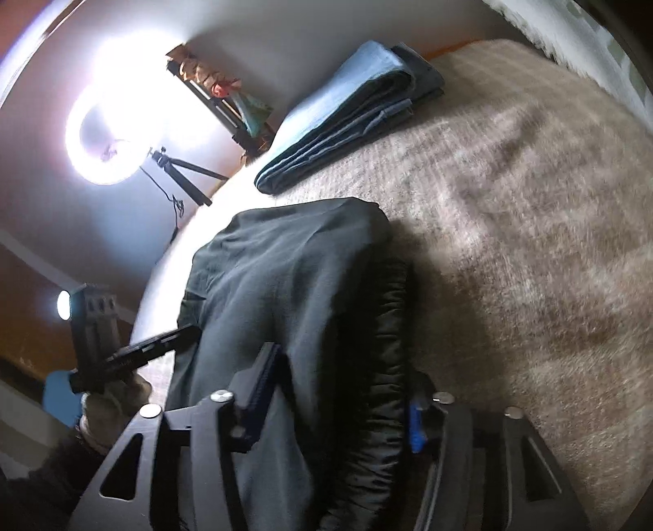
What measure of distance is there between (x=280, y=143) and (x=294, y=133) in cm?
3.3

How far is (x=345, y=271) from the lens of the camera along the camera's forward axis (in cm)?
12.0

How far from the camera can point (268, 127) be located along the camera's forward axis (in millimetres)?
468

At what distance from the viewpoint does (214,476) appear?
45 millimetres

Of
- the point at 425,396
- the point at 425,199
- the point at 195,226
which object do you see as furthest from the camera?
the point at 195,226

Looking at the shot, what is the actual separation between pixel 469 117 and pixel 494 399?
0.758 ft

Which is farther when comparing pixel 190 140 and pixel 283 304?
pixel 190 140

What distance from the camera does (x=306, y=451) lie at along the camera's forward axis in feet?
0.30

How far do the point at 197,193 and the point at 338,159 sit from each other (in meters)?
0.45

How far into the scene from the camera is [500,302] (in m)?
0.10

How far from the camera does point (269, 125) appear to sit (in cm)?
47.7

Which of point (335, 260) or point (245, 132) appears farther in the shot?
point (245, 132)

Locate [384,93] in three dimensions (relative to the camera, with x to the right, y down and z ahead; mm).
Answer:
(60, -203, 210)

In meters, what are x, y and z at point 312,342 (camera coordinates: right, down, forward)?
(-0.008, 0.026, 0.111)

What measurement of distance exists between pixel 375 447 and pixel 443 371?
0.05m

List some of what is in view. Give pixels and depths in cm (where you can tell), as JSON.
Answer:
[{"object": "pants", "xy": [286, 286], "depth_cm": 14.0}, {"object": "ring light", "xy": [110, 123]}]

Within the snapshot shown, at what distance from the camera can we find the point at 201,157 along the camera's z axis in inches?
21.09

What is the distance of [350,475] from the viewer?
0.09 m
